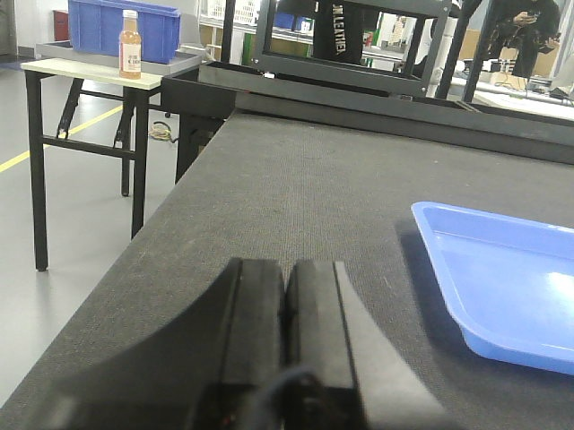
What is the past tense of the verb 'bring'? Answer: Brought
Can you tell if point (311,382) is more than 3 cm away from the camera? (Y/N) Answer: Y.
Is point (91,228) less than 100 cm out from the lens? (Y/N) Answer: N.
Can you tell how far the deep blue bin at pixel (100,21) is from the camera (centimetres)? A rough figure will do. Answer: 130 cm.
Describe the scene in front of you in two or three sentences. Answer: My gripper is over a dark grey tabletop that is mostly empty, with a shallow blue tray on the right. Behind it to the left, a bottle of orange liquid stands on a small pale-topped table with black legs. Further back there are dark metal frames, a blue bin and parts of a couple of people in dark clothes.
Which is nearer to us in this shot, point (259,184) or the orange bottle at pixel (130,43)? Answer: Point (259,184).
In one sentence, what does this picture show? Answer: It shows a workspace seen from your wrist camera, with your dark gripper fingers pointing out over a grey table and other furniture and equipment in the background.
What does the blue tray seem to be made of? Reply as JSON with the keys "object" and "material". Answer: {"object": "blue tray", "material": "plastic"}
